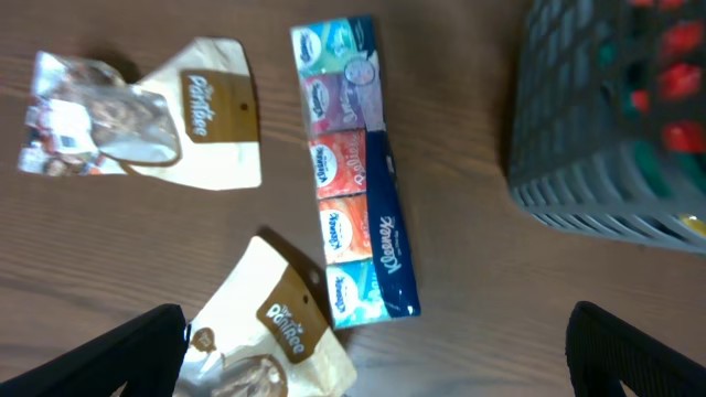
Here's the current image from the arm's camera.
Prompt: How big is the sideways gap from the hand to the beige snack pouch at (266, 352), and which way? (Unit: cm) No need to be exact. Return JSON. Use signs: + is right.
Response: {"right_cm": -8}

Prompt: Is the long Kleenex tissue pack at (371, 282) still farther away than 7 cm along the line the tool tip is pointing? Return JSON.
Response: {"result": true}

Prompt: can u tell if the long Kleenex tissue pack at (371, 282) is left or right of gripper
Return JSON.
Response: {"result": "right"}

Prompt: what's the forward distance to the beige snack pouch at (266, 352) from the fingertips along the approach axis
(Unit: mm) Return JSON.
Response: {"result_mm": 152}

